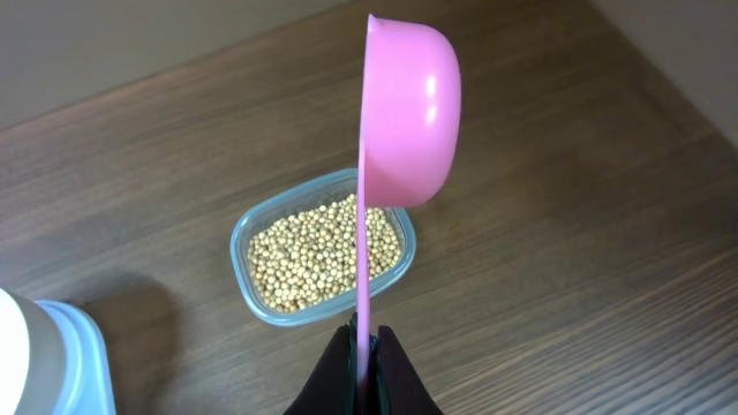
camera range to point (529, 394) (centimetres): 34
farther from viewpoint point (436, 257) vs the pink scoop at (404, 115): point (436, 257)
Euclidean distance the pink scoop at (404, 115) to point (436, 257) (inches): 12
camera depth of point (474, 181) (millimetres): 429
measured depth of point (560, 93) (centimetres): 47
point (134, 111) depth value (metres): 0.49
